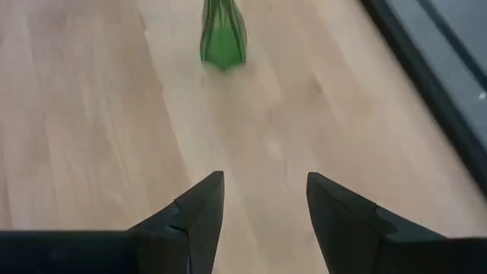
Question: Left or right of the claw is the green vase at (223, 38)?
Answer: left

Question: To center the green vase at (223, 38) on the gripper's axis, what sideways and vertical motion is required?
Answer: left 3.6 centimetres and up 6.5 centimetres

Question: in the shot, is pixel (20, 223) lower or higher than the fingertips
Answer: lower

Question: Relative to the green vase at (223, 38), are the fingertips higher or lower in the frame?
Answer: lower

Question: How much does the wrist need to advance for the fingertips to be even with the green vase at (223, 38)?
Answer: 20.5 centimetres

